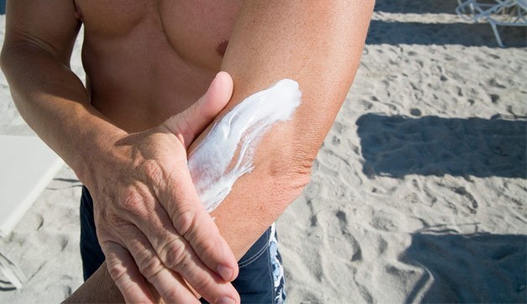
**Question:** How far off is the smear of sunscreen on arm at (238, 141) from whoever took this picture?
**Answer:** 54.6 cm.

